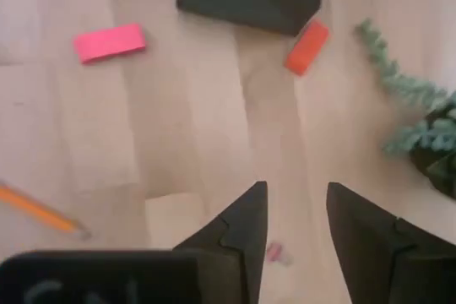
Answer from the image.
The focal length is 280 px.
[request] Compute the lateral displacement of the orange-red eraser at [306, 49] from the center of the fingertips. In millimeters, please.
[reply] 25 mm right.
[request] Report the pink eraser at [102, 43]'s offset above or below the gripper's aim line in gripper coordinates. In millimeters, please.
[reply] 60 mm up.
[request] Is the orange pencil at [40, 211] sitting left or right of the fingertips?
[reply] Left.
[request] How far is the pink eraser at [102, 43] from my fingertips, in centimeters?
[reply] Approx. 18.7 cm.
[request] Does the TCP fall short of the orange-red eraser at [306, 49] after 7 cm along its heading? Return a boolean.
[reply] True
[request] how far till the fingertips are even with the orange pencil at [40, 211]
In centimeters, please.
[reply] Approx. 6.6 cm.
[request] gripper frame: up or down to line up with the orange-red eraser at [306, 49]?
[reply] Up.
